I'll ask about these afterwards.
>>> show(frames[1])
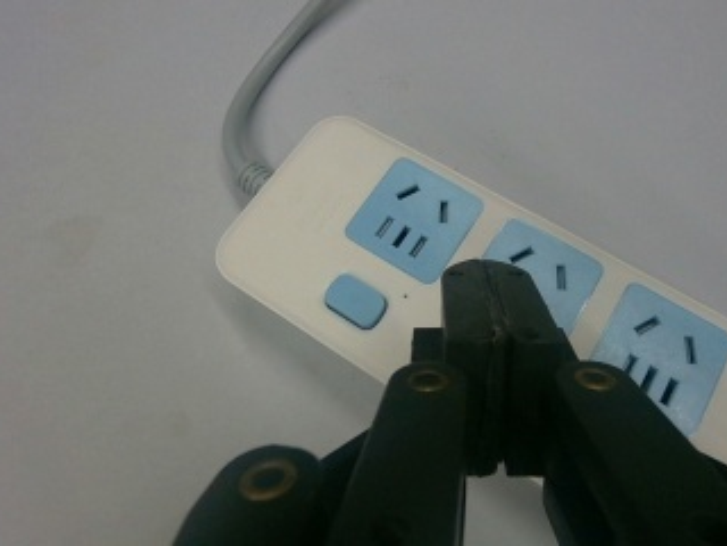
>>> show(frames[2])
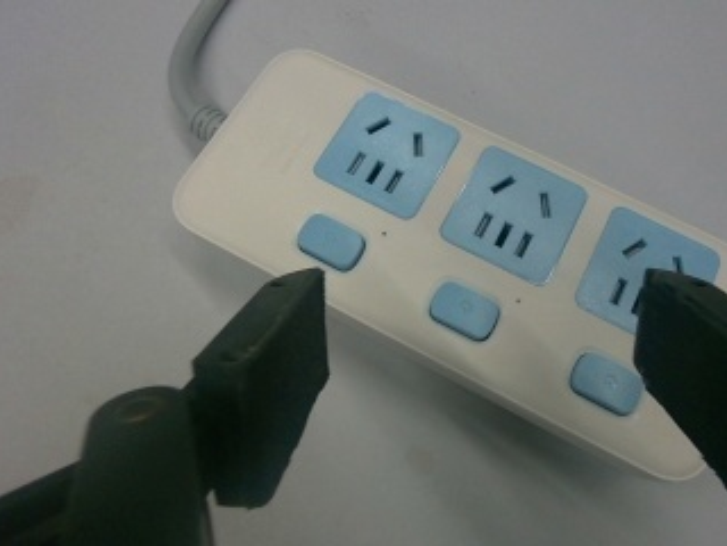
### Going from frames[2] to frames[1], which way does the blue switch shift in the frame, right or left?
left

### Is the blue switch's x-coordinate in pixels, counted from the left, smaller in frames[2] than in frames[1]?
no

